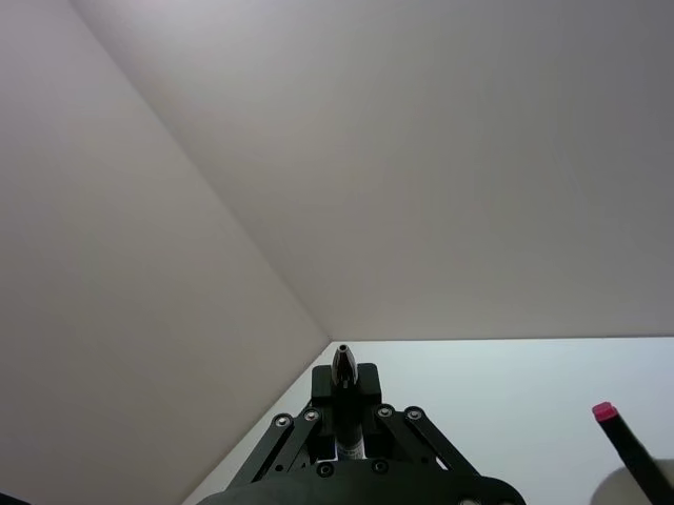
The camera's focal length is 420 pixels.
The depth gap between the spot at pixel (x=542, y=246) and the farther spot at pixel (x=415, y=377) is 0.194 m.
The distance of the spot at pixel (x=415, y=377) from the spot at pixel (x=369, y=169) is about 0.354 m.
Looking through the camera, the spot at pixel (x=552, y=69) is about 0.370 m away.
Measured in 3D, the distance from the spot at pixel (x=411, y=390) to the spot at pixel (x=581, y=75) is 0.501 m.
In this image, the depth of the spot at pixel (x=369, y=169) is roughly 0.593 m.
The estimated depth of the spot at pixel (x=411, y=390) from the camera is 0.673 m.
